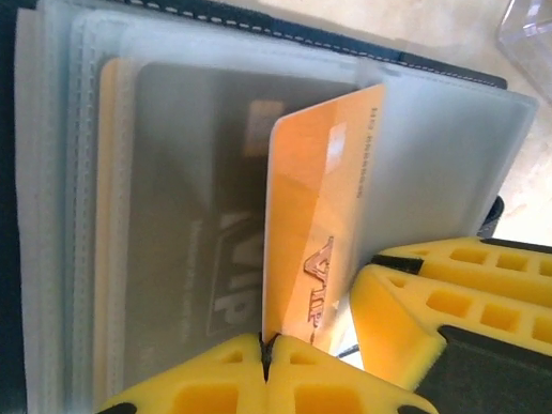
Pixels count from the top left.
### I'm wondering how far pixel (463,373) is from the grey card at (185,213). I need it in inches.
2.8

### From where this photo was taken, how far away is the grey card at (185,213)? I need it in inches.
3.6

### Let me know the depth of the tan card at (104,224). I need it in inches.
3.2

### What's the distance between pixel (540,317) and the tan card at (104,224)? I need it in inches.
3.9

